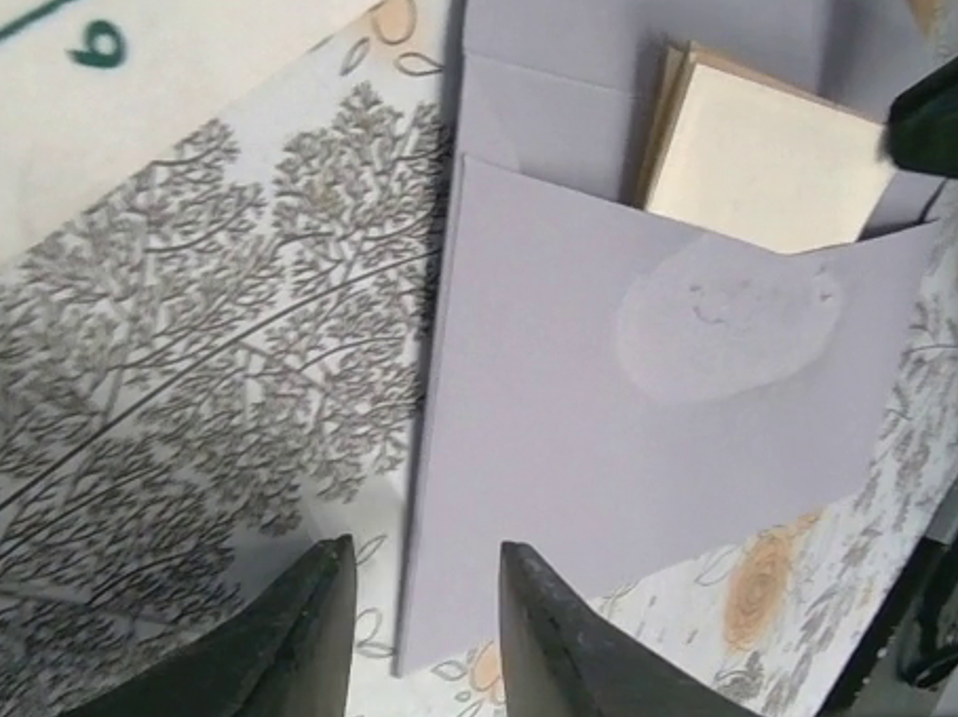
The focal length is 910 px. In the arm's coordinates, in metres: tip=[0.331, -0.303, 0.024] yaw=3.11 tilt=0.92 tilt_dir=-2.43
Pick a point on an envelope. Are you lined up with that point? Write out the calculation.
Envelope: pixel (634, 437)
Going straight down, the gripper lands at: (371, 539)
Gap right in the image: about 0.078 m
Gap up in the image: about 0.002 m
Image right, in the arm's axes = (cos(yaw), sin(yaw)) = (cos(3.11), sin(3.11)) = (-1.000, 0.032)
Image up, in the arm's axes = (-sin(yaw), cos(yaw)) = (-0.032, -1.000)
Move = gap right * image right + gap up * image up = 0.078 * (-1.000, 0.032) + 0.002 * (-0.032, -1.000) = (-0.078, 0.000) m
Goal = tip + move = (0.331, -0.303) + (-0.078, 0.000) = (0.253, -0.303) m
Length of the move = sqrt((-0.078)^2 + 0.000^2) = 0.078 m
Lined up (within 0.02 m)? 0.078 >= 0.02, so no
